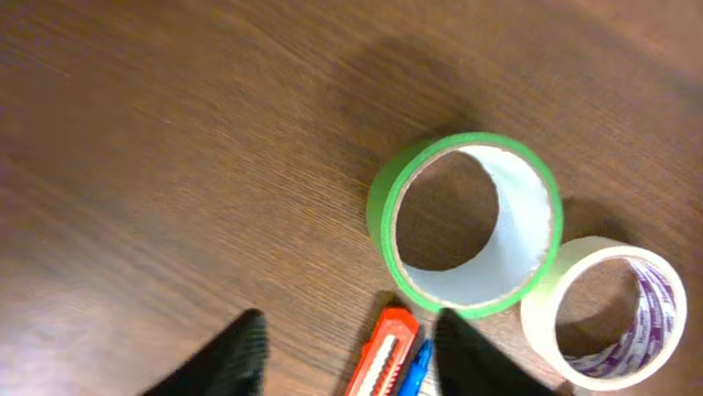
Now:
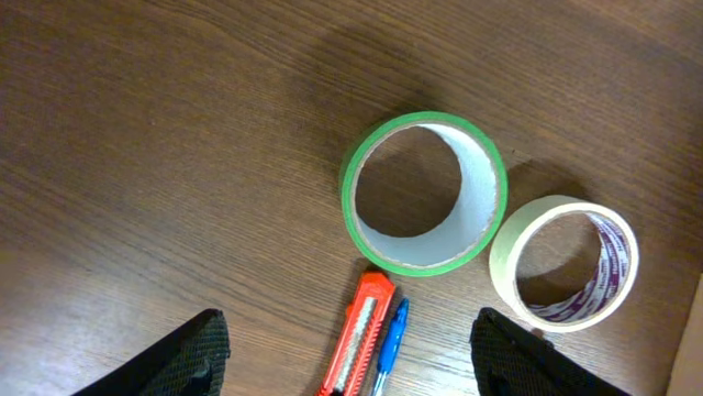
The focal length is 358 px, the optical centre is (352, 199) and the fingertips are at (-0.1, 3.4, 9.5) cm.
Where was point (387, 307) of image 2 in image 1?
[408, 348]
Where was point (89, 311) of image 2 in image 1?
[64, 332]
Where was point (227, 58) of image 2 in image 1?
[260, 59]
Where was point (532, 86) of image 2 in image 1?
[579, 118]
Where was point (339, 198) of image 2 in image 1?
[367, 222]
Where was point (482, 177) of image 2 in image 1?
[533, 211]
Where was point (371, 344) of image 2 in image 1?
[387, 390]
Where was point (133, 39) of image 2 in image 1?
[157, 28]
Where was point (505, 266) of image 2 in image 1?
[541, 311]
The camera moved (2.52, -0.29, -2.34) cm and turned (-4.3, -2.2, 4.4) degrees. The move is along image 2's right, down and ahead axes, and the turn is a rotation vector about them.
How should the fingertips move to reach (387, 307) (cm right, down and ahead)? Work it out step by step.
In image 1: (408, 348)
Lens distortion: small
With the camera's turn undone = (408, 348) rotated by (4.3, 2.2, -4.4) degrees = (430, 313)
Parallax in x = 430 - 387 = 43 px
Pixels from centre = 430 - 352 = 78 px
Depth = (focal length * move right - pixels from centre * move ahead) / parallax = (358 * 2.52 - 78 * (-2.34)) / 43 = (902.16 - (-182.52)) / 43 = 1084.68 / 43 = 25.2 cm
Right of the camera = (x - centre x) * depth / focal length = (387 - 352) * 25.2 / 358 = 2.5 cm
Down from the camera = (y - centre y) * depth / focal length = (307 - 199) * 25.2 / 358 = 7.6 cm
Offset = (right, down, depth) - fingertips = (2.5, 7.6, 25.2) - (-0.1, 3.4, 9.5) = (2.6, 4.2, 15.7) cm
If I closed now, would that point be between the fingertips? no
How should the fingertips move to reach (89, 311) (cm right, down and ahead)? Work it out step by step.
In image 1: (64, 332)
Lens distortion: small
With the camera's turn undone = (64, 332) rotated by (4.3, 2.2, -4.4) degrees = (102, 319)
Parallax in x = 102 - 89 = 13 px
Pixels from centre = 102 - 352 = -250 px
Depth = (focal length * move right - pixels from centre * move ahead) / parallax = (358 * 2.52 - (-250) * (-2.34)) / 13 = (902.16 - 585) / 13 = 317.16 / 13 = 24.4 cm
Right of the camera ~ -18.2 cm
Down from the camera ~ 7.8 cm
Offset = (right, down, depth) - fingertips = (-18.2, 7.8, 24.4) - (-0.1, 3.4, 9.5) = (-18.1, 4.4, 14.9) cm
If I closed now, would that point be between the fingertips? no
